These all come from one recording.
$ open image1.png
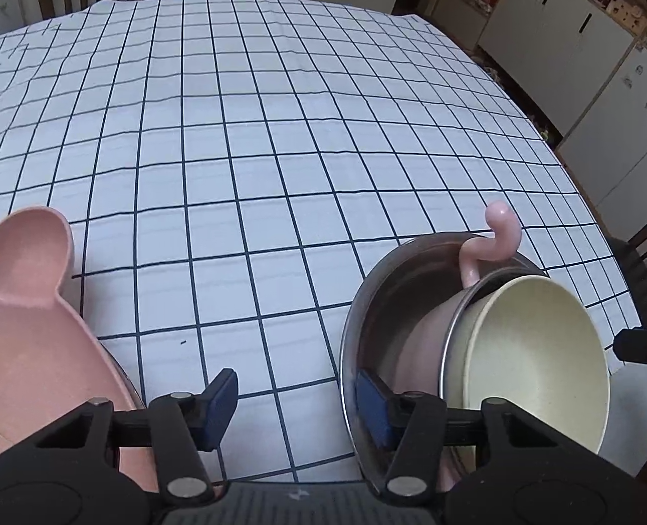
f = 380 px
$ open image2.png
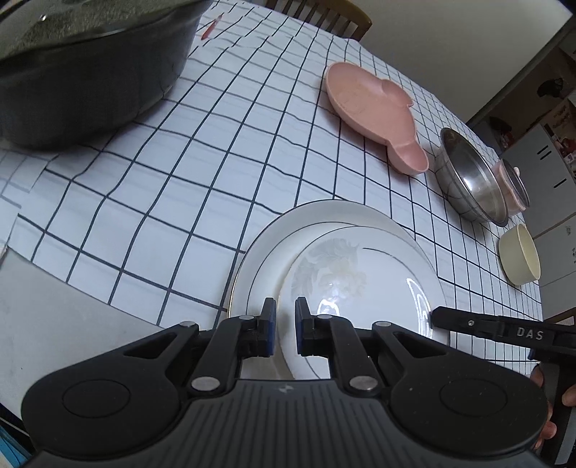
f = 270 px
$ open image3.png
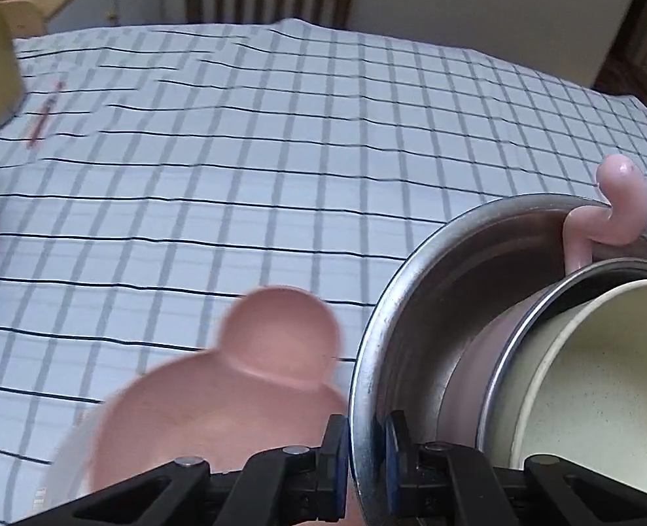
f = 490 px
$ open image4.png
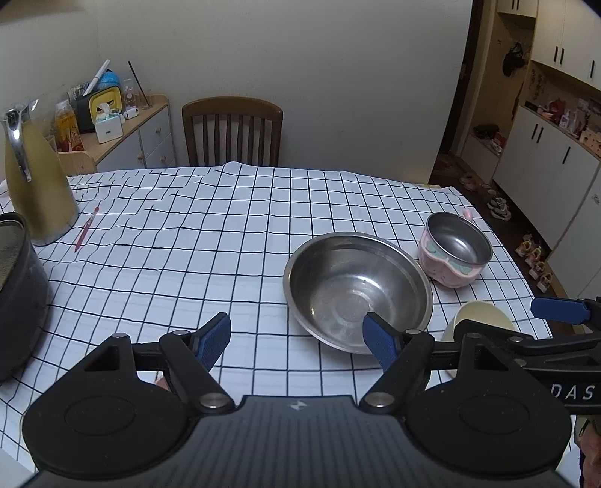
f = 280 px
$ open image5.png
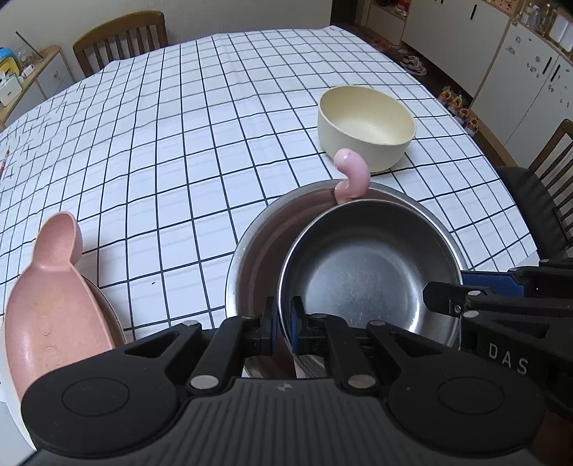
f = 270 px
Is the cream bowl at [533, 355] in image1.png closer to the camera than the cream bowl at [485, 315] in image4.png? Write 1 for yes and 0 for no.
1
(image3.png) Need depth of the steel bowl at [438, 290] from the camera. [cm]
About 16.0 centimetres
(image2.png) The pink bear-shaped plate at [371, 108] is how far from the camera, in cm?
About 37.5 centimetres
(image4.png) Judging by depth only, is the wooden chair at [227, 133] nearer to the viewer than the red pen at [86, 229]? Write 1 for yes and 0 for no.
0
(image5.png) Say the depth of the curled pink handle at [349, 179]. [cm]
About 17.3 centimetres
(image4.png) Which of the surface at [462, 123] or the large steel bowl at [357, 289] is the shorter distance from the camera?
The large steel bowl at [357, 289]
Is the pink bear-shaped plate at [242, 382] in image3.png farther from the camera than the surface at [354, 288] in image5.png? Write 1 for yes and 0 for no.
1
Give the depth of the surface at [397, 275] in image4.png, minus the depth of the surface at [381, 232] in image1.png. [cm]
9.1 centimetres
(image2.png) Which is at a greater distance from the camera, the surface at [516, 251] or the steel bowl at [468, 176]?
The steel bowl at [468, 176]
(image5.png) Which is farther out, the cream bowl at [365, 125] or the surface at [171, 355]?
The cream bowl at [365, 125]
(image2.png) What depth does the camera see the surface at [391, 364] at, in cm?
About 7.2 centimetres
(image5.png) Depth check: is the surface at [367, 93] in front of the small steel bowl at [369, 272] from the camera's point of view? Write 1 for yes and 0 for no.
0
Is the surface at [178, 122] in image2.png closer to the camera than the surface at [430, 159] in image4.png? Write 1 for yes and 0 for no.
1
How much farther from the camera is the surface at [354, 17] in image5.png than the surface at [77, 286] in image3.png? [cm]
183.3 centimetres
